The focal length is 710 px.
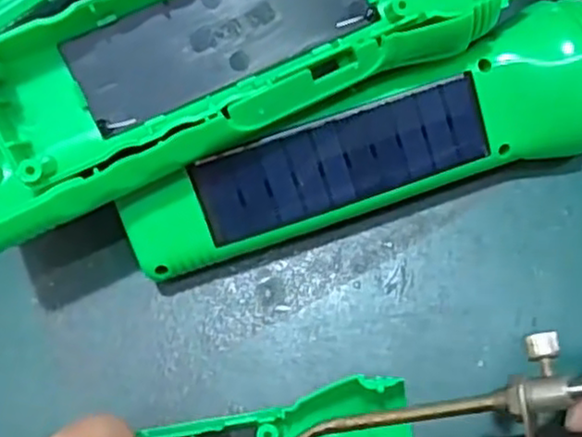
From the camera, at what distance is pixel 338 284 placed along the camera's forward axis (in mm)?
244

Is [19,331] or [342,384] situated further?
[19,331]

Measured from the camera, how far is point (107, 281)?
0.25 m

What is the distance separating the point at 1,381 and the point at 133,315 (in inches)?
1.85

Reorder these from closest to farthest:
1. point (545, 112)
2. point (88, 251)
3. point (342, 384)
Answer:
1. point (342, 384)
2. point (545, 112)
3. point (88, 251)

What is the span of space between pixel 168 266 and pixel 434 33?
10.9 centimetres

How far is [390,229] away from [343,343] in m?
0.04

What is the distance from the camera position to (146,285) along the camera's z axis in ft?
0.82

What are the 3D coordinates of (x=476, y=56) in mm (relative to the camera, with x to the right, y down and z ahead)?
(59, -52, 225)

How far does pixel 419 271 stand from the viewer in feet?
0.80

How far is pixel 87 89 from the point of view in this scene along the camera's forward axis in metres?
0.22

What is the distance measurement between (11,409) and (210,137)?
0.375ft

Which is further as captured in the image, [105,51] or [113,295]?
[113,295]

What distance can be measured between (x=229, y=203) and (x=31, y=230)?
2.27 inches

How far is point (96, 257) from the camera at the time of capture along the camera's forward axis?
25.5 centimetres

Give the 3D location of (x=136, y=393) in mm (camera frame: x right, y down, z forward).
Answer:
(-51, 58, 241)

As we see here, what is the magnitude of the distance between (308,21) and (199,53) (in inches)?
1.40

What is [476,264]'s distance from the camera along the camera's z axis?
24.3cm

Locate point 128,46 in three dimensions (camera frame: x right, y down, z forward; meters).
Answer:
(-0.049, -0.052, 0.223)

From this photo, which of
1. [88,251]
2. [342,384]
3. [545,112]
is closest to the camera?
[342,384]

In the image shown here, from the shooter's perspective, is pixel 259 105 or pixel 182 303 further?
pixel 182 303

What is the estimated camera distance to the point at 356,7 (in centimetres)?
22.4

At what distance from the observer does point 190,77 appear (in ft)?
0.74
